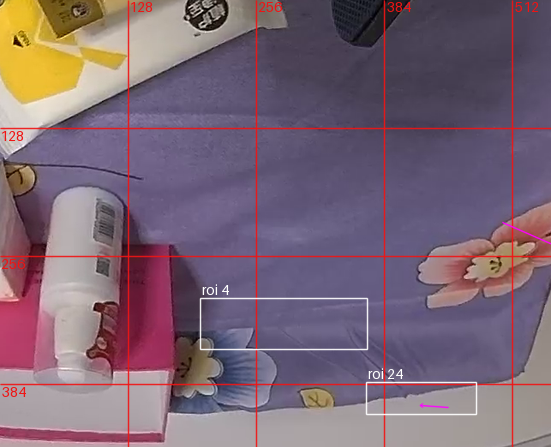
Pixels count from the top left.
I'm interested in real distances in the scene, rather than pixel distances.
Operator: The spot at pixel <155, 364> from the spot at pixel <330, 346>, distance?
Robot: 25.4 centimeters
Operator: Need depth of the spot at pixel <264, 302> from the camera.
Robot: 42.6 centimeters
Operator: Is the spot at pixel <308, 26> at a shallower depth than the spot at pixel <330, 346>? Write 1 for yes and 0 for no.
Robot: 1
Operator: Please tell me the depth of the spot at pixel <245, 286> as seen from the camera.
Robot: 40.2 centimeters
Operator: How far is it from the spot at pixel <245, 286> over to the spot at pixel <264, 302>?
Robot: 3.2 centimeters
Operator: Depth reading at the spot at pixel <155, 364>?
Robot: 29.7 centimeters
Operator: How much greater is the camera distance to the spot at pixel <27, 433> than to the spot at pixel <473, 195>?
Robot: 5.2 centimeters
